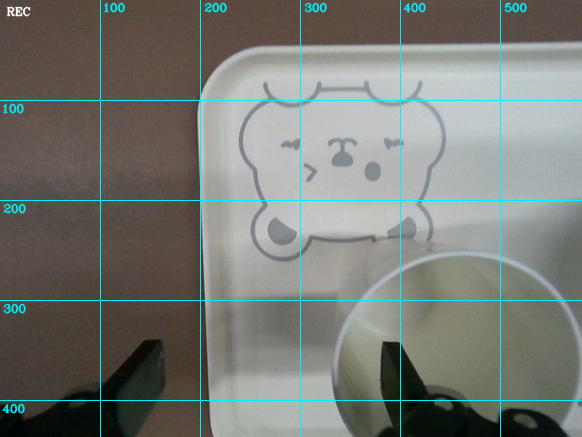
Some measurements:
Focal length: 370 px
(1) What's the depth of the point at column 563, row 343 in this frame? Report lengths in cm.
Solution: about 12.7 centimetres
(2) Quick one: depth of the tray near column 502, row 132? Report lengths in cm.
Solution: about 18.2 centimetres
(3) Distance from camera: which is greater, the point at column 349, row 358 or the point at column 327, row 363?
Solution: the point at column 327, row 363
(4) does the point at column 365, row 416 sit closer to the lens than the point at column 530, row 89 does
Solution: yes
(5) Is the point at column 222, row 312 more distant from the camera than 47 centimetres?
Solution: no
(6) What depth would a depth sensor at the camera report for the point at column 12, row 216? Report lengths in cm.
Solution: about 20.0 centimetres
